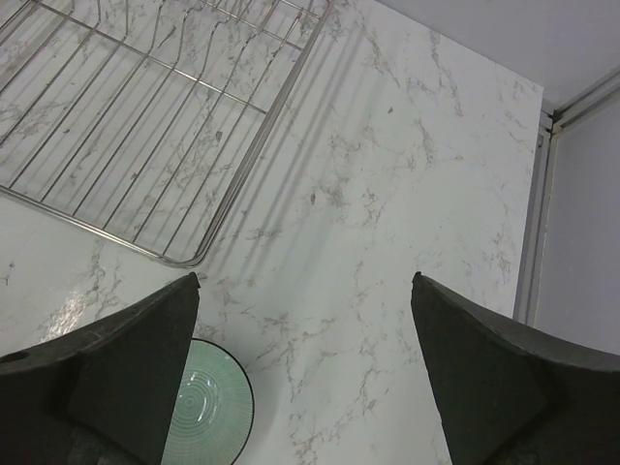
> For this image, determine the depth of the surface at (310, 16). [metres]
The surface at (310, 16) sits 0.518 metres from the camera.
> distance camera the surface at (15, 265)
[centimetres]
The surface at (15, 265) lies at roughly 34.4 centimetres from the camera.
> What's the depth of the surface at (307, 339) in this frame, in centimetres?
The surface at (307, 339) is at a depth of 38.7 centimetres.
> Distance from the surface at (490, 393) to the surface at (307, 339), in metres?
Going straight from the surface at (307, 339) to the surface at (490, 393) covers 0.312 metres.
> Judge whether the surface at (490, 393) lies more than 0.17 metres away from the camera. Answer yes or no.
no
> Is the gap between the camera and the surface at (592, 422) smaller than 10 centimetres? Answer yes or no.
yes
